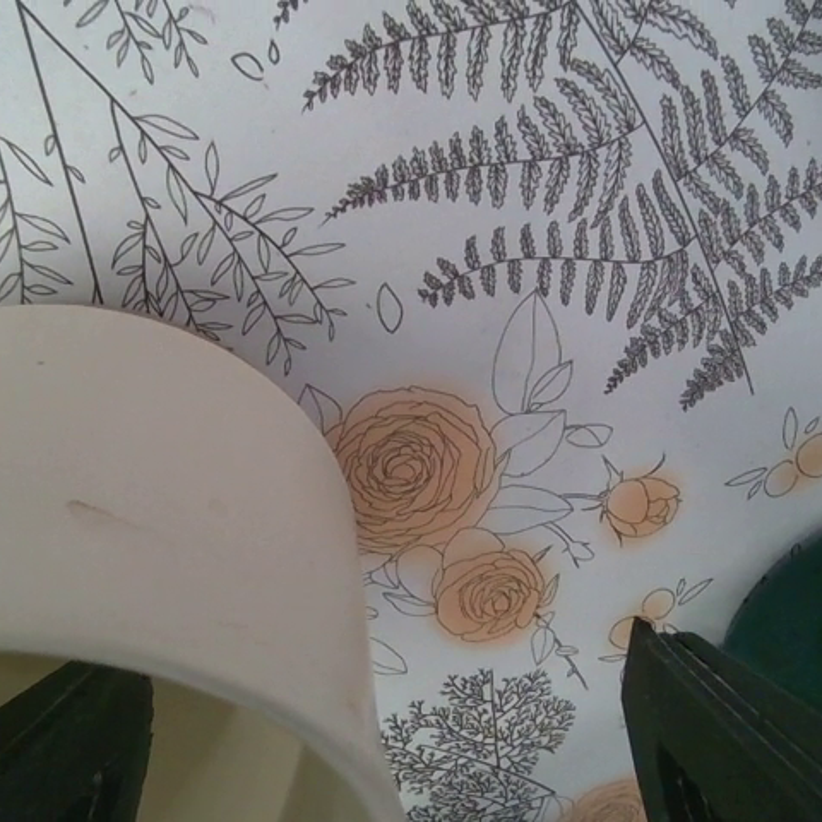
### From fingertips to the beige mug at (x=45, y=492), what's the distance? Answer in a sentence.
Measured from the fingertips, the beige mug at (x=45, y=492) is 5.0 centimeters away.

